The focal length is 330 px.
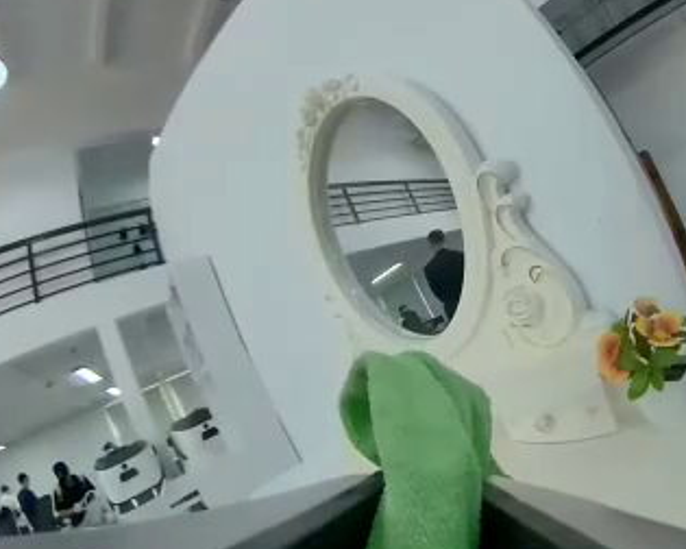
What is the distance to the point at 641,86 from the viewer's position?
1747mm

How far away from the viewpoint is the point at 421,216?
0.667m

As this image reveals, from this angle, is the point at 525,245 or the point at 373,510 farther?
the point at 525,245

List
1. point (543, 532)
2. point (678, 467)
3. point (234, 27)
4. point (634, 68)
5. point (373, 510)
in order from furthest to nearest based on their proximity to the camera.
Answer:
point (634, 68)
point (234, 27)
point (678, 467)
point (373, 510)
point (543, 532)

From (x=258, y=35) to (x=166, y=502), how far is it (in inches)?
83.59

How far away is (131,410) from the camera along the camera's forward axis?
10.295 ft

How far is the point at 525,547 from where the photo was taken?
5.3cm

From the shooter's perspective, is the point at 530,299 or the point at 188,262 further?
the point at 188,262

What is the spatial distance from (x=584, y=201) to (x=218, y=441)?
3142 mm

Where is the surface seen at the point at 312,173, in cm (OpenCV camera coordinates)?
(-8.5, -26.7, 87.9)

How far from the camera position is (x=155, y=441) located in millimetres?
3080

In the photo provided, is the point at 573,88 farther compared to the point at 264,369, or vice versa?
the point at 264,369

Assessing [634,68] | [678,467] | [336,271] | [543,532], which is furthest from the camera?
[634,68]

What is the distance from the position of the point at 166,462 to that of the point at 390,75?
3652 millimetres

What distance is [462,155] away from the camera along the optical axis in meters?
0.502

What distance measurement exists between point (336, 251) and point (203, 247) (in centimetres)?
149.3

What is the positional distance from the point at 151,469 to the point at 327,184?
9.524 ft

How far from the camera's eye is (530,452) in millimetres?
363

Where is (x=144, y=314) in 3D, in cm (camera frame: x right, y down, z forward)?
(-222.5, 40.1, 357.0)

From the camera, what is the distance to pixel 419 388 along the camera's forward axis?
9.5 cm

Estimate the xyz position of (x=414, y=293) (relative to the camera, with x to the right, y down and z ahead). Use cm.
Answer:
(16.1, 4.1, 72.9)

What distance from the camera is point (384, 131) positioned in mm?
693

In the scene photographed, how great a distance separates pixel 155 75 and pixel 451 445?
19.709 feet
